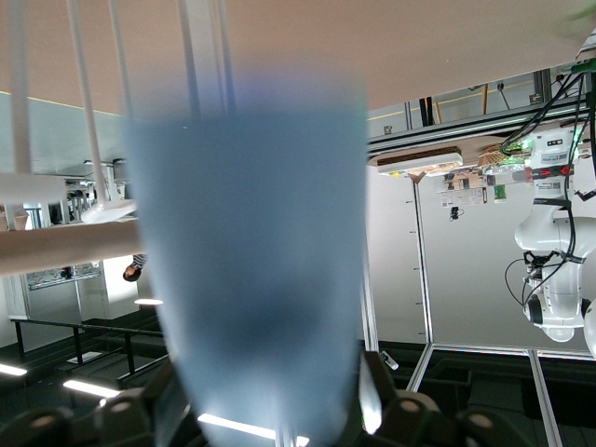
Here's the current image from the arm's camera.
how much the gripper must go left-right, up-down and front-back for touching the cup at pixel column 251, row 261?
Answer: 0.4cm to the left / 5.7cm up / 5.2cm back
